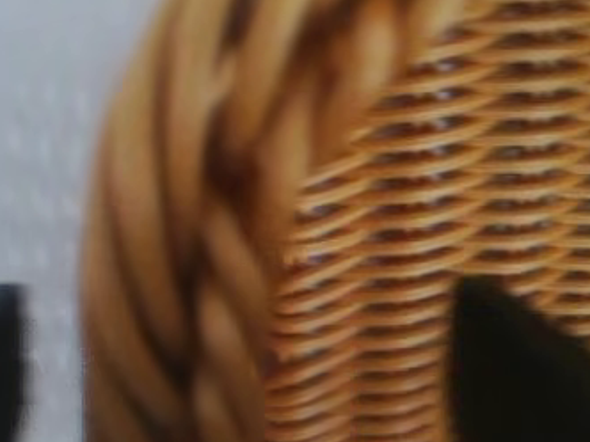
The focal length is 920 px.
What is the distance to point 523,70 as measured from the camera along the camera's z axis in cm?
17.4

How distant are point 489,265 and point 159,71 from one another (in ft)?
0.26

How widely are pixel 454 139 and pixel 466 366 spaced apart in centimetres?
6.6

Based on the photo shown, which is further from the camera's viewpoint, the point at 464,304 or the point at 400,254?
the point at 400,254

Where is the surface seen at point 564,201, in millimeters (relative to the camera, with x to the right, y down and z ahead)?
(55, -4, 191)

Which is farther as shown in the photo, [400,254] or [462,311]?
[400,254]

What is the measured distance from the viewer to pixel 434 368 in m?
0.20

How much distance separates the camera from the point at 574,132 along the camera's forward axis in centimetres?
18.4

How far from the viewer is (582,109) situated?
182mm

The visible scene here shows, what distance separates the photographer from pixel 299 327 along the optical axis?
18.4 cm

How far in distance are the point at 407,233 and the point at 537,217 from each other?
0.093 ft

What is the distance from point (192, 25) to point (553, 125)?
7.4 centimetres

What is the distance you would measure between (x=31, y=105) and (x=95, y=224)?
25mm

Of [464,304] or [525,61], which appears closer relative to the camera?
[464,304]

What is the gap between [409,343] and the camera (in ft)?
0.64

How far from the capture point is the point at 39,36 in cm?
15.1

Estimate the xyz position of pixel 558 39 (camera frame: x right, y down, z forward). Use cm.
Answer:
(4.9, -3.4, 17.3)

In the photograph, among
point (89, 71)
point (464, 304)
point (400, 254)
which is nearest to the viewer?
point (464, 304)

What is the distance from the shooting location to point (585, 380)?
94 mm

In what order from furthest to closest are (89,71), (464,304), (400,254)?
(400,254) > (89,71) > (464,304)

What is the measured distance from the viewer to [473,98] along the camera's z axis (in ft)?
0.56

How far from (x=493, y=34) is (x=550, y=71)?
0.02m

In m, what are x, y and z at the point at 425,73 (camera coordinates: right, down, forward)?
(0.024, -0.027, 0.168)
